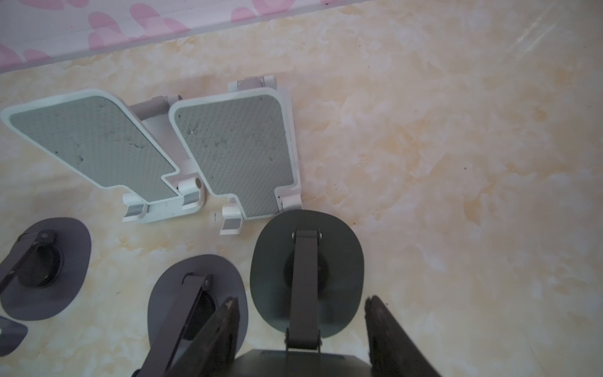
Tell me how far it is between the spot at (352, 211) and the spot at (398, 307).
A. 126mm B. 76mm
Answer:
B
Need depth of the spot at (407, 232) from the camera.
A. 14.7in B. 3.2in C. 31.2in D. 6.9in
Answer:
D
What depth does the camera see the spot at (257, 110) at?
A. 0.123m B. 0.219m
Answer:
A
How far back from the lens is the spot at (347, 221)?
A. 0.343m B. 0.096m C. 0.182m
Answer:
C
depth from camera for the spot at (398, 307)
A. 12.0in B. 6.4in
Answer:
B
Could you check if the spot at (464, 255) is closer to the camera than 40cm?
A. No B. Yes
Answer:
B
